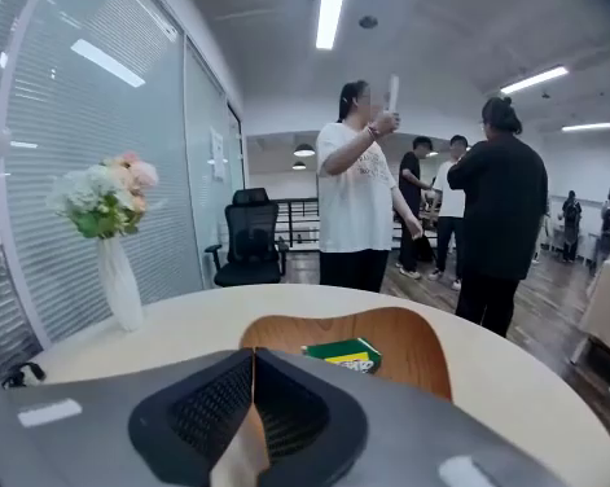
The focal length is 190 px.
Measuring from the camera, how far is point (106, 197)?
20.0cm

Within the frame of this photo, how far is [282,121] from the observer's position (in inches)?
117.90

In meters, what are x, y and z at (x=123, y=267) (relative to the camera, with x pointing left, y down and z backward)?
(0.358, 0.045, -0.284)

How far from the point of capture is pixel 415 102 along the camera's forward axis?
2931mm

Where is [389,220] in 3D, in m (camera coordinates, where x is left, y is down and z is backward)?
(-0.441, -0.119, -1.019)

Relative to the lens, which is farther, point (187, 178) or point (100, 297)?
point (187, 178)

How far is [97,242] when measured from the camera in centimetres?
24.9

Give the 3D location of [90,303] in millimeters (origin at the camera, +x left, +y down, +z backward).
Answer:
(702, 198, -389)

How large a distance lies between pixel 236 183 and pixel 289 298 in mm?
2527

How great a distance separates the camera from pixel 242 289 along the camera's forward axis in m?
0.53

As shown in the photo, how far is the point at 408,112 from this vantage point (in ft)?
9.81

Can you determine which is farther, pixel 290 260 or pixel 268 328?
pixel 290 260

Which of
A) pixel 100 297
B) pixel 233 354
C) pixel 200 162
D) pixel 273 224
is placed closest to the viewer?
pixel 233 354

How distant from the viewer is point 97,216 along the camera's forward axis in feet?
0.69

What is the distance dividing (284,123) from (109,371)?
3.59 meters

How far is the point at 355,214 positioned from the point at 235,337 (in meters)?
0.78

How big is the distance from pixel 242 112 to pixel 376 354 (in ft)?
11.99

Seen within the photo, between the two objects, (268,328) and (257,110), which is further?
(257,110)

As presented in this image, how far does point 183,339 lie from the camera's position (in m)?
0.30

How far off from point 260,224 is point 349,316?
155.7cm

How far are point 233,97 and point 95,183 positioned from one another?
2.99 metres

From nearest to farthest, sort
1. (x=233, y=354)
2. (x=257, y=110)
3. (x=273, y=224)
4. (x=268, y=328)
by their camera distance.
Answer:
1. (x=233, y=354)
2. (x=268, y=328)
3. (x=273, y=224)
4. (x=257, y=110)

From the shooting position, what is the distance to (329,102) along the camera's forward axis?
2.95 metres
